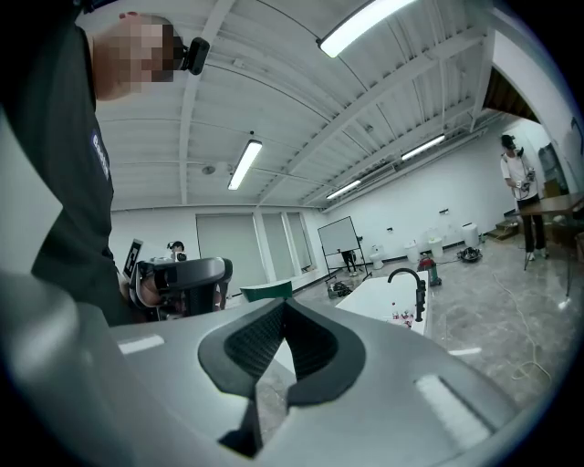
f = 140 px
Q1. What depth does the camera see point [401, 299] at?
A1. around 116.2 cm

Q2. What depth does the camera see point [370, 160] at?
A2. around 298.8 cm

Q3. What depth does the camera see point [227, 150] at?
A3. around 200.8 cm

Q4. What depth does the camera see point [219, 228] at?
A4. around 347.0 cm

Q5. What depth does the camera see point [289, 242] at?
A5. around 462.4 cm

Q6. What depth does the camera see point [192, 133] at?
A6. around 145.0 cm

